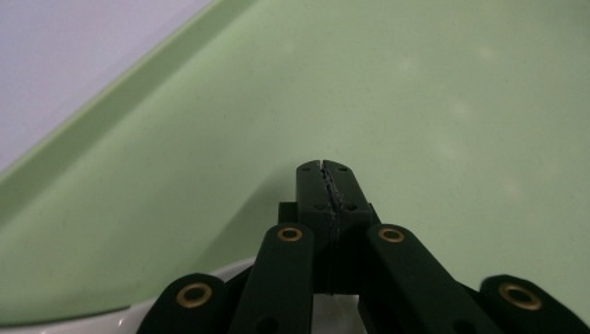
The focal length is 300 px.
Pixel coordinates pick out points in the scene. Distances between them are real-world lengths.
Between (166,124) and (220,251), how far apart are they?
57 millimetres

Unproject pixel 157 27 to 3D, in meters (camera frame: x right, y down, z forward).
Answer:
(-0.067, -0.069, 0.147)

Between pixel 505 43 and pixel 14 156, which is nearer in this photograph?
pixel 14 156

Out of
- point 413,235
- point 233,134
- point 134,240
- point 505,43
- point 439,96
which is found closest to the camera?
point 413,235

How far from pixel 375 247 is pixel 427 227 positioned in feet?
0.22

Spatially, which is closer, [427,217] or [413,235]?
[413,235]

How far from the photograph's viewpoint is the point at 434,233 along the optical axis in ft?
0.40

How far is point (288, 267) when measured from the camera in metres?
0.06

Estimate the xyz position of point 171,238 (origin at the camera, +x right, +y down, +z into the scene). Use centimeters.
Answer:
(-4.4, 2.6, 10.9)

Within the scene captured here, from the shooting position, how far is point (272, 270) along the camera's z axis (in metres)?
0.06

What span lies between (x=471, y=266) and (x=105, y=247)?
0.450 ft

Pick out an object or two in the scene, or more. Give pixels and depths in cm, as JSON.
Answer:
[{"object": "bare tray floor", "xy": [416, 105], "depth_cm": 14.5}]

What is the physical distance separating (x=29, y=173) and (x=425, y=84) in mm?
170

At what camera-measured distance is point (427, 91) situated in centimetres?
15.0

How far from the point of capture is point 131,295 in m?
0.10

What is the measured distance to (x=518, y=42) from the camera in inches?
6.80

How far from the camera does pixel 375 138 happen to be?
0.444ft

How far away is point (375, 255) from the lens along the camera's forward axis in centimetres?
6.6
